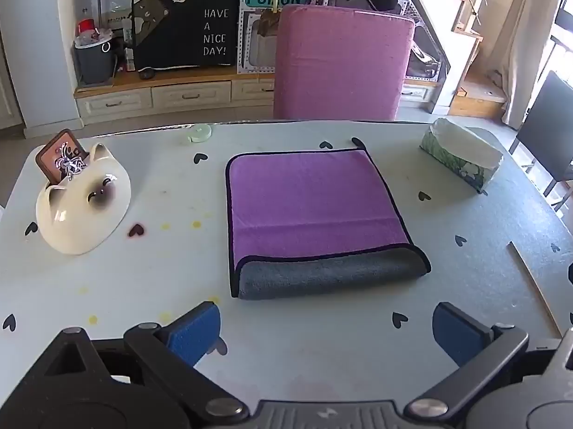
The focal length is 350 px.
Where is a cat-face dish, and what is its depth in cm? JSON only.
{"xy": [82, 206], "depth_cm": 40.5}
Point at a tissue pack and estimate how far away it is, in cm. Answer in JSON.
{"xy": [461, 159], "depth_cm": 67.6}
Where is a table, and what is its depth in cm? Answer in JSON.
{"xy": [150, 282], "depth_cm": 44.2}
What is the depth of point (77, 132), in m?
1.68
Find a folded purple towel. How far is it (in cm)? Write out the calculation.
Position in the image: (313, 206)
Edges: (228, 230), (397, 210)
Size in pixels = √((397 - 228)² + (230 - 210)²) = 170 px
Physical size ≈ 29.4 cm
Distance = focal length · physical size / size in pixels = 350 · 29.4 / 170 = 60.5 cm
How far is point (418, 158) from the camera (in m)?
0.74
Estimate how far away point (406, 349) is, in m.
0.45
